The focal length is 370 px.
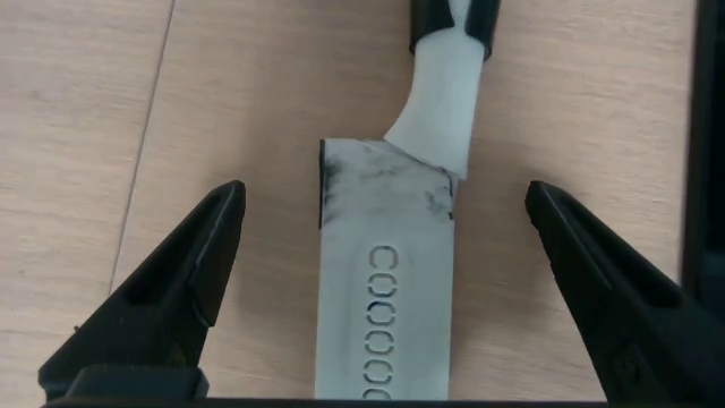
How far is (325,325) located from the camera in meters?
0.124

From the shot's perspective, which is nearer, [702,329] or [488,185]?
[702,329]

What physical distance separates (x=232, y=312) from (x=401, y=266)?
0.067 m

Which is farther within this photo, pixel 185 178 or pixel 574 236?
pixel 185 178

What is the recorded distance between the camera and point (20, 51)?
0.504 ft

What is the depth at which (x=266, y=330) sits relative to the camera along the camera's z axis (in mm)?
139

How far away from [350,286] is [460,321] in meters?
0.044

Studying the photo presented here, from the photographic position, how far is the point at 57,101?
0.502ft

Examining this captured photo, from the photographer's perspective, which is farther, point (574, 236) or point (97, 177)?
point (97, 177)

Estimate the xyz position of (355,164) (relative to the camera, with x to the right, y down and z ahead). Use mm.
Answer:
(-2, -14, 129)

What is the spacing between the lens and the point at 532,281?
0.450 feet

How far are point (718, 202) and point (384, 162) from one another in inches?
4.90

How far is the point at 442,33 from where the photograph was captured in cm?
13.0

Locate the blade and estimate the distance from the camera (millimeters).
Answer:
(390, 296), 124 millimeters

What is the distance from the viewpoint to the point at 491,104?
0.474 ft

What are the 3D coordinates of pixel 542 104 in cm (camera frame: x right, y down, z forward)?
(7.1, -3.9, 14.4)

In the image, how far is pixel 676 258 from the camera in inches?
5.36
